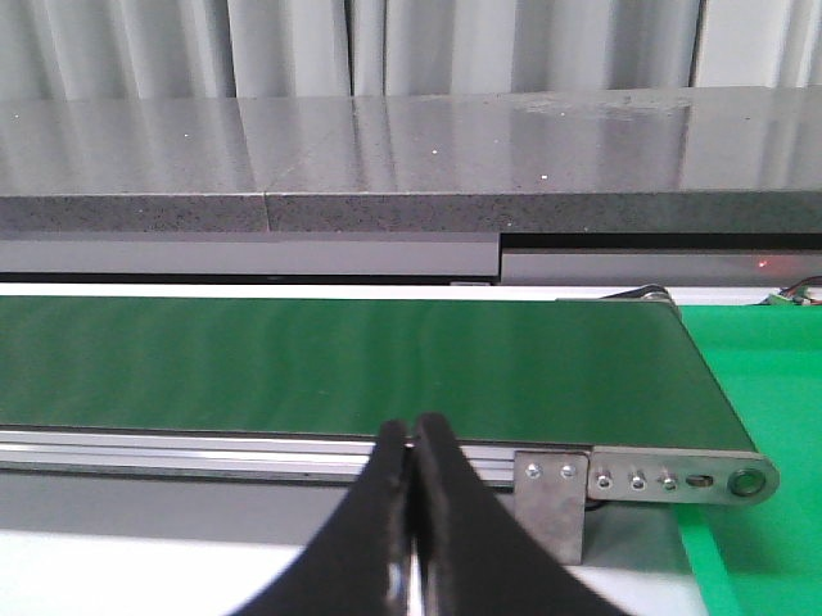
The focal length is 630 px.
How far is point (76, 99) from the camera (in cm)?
125.7
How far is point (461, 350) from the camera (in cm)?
36.9
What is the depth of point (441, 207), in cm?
58.3
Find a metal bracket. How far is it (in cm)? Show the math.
Pixel: (549, 478)
Opposite edges: (514, 506), (583, 508)
Apparent size = √((583 − 514)² + (508 − 506)²) = 69 px
True size ≈ 3.2 cm
Depth = focal length × true size ÷ apparent size = 630 × 3.2 ÷ 69 = 29.2 cm
